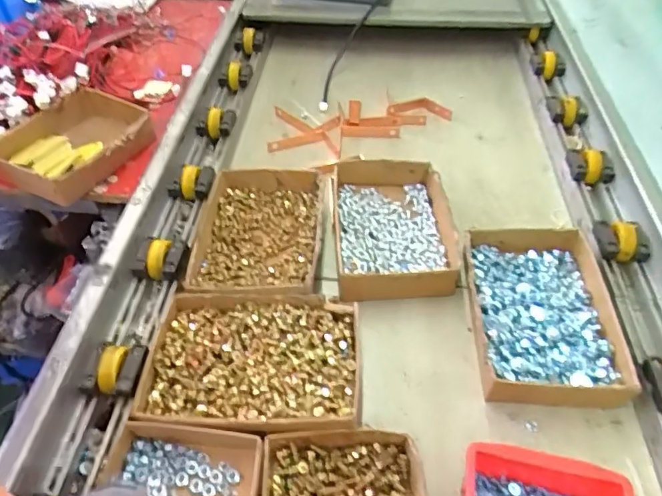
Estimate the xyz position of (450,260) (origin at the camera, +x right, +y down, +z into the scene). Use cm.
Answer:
(14.9, 1.5, 63.1)

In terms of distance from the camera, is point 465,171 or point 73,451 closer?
point 73,451

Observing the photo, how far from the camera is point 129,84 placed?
32.65 inches

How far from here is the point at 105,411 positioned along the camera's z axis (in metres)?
0.512

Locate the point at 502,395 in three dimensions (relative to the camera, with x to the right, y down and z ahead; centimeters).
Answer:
(17.6, 15.1, 51.7)

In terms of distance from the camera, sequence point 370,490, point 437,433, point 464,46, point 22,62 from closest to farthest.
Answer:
1. point 370,490
2. point 437,433
3. point 22,62
4. point 464,46

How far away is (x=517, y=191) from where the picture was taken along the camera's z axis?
759 mm

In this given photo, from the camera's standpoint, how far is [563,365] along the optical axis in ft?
1.713

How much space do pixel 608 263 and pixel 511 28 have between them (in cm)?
60.0

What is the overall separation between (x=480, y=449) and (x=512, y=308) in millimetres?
183

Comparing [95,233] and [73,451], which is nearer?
[73,451]

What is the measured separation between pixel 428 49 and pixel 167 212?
647mm

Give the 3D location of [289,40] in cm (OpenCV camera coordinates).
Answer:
(-8.6, -42.8, 103.9)

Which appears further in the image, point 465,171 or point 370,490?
point 465,171

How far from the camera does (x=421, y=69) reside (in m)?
1.005

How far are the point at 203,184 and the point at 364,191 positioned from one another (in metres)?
0.229

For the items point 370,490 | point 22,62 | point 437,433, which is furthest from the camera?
point 22,62

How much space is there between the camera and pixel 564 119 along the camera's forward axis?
2.657 ft

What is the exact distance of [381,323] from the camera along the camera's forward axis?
0.615 metres

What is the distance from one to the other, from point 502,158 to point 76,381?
0.659m

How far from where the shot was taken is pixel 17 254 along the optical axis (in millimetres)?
988

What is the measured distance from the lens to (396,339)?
59.7cm

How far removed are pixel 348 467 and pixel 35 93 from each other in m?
0.625
